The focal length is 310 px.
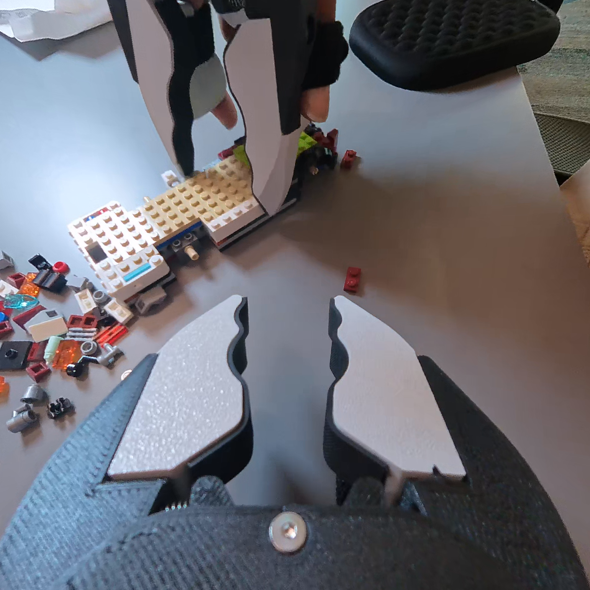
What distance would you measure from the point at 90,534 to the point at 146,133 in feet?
0.95

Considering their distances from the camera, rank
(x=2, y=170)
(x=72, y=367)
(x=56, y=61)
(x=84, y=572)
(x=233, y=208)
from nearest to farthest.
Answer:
(x=84, y=572)
(x=72, y=367)
(x=233, y=208)
(x=2, y=170)
(x=56, y=61)

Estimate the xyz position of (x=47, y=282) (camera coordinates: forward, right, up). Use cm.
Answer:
(18.4, -15.0, 0.7)

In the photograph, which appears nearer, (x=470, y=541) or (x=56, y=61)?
(x=470, y=541)

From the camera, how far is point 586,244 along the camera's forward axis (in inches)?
8.31

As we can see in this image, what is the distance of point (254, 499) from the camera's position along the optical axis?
5.25 inches

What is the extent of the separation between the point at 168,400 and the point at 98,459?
1.9cm

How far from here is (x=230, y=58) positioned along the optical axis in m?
0.15

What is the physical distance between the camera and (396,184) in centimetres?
23.2

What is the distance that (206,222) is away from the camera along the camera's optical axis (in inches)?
7.52

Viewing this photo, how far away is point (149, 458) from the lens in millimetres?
61

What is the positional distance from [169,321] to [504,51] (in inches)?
14.06

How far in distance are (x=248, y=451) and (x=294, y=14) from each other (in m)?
0.15

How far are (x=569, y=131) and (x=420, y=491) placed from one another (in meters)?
0.47

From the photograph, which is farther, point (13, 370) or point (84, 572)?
point (13, 370)

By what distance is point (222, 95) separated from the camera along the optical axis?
0.702 feet

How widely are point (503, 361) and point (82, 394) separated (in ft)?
0.74

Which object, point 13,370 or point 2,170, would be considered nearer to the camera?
point 13,370

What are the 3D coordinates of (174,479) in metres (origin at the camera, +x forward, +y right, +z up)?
(0.058, -0.024, -0.037)

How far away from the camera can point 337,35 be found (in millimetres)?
151

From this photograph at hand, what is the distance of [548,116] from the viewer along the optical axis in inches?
15.10

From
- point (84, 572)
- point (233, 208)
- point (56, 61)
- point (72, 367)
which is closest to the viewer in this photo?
point (84, 572)

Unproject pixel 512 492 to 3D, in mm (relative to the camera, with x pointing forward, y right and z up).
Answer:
(57, 42, -38)
